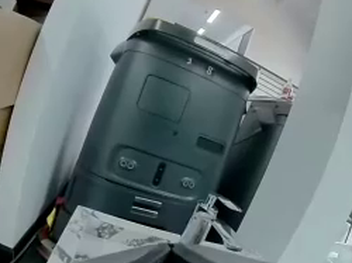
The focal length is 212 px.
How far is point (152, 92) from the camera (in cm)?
69.2
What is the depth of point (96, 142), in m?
0.727
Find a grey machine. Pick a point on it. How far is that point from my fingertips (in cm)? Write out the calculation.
Where the fingertips would meet: at (182, 238), depth ≈ 11.0 cm
Grey machine: at (171, 130), depth ≈ 71.9 cm
Forward = object depth − fingertip depth = 71.9 − 11.0 = 60.9 cm
Right of the fingertips ≈ 0.1 cm
Down from the fingertips ≈ -8.9 cm
Total distance = √(forward² + right² + down²) = √(60.9² + 0.1² + (-8.9)²) = 61.5 cm
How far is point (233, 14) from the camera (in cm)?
474.0
